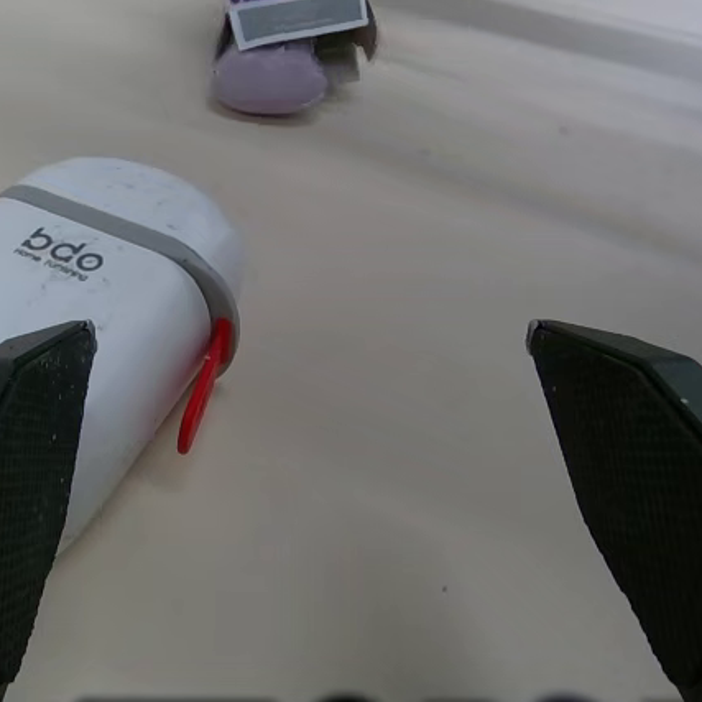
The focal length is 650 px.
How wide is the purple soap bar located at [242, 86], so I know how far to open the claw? Around 27 millimetres
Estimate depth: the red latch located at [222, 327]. Around 144 millimetres
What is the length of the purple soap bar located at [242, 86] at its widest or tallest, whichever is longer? Around 48 millimetres
